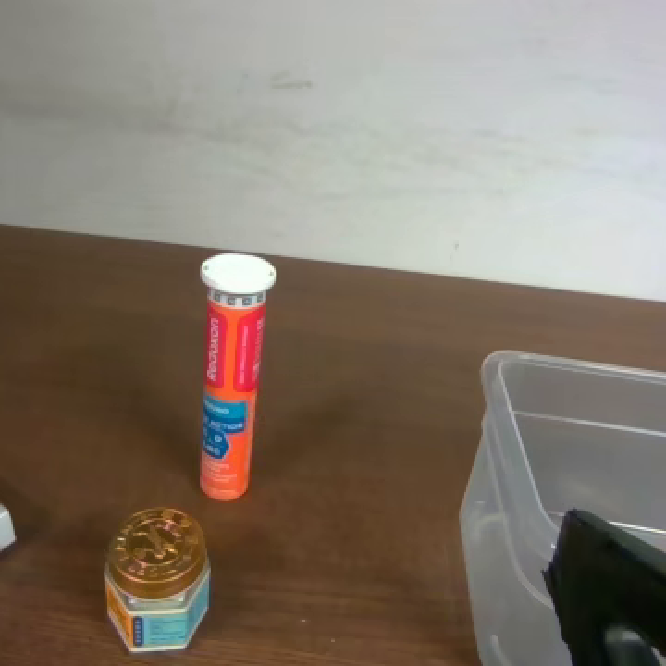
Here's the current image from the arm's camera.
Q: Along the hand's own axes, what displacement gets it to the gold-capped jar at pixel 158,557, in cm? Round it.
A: You'd move 4 centimeters to the left, 11 centimeters down and 10 centimeters forward.
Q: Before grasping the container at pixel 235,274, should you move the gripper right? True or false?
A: False
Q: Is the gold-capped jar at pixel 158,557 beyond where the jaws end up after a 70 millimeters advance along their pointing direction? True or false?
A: True
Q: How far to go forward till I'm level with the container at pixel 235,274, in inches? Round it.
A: 7 inches in the pointing direction.
